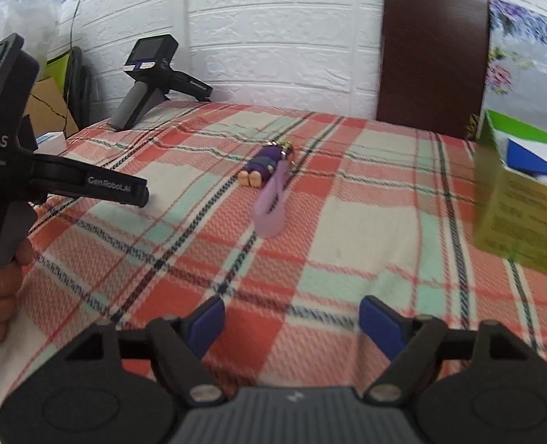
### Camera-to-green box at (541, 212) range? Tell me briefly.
Somewhere near 0.143 m.

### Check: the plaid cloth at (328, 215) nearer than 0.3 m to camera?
yes

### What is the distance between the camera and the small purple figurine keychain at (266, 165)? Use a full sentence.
The small purple figurine keychain at (266, 165) sits about 0.265 m away.

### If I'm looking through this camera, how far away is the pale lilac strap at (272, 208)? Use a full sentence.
The camera is 0.224 m from the pale lilac strap at (272, 208).

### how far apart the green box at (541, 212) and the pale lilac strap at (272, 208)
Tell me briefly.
Somewhere around 0.195 m.

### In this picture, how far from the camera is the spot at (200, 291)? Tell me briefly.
The depth is 0.172 m.

